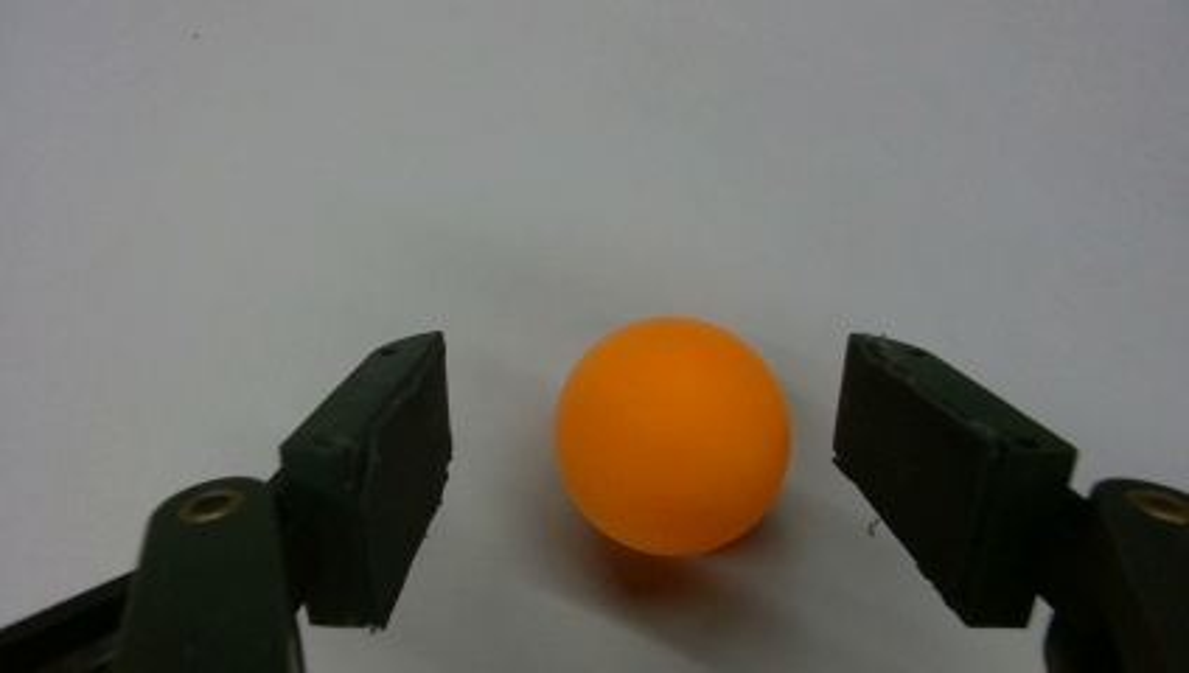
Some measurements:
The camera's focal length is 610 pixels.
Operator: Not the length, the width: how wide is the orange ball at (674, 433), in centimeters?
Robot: It's about 3.9 centimeters across.
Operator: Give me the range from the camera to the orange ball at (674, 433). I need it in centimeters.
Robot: Somewhere near 9.3 centimeters.
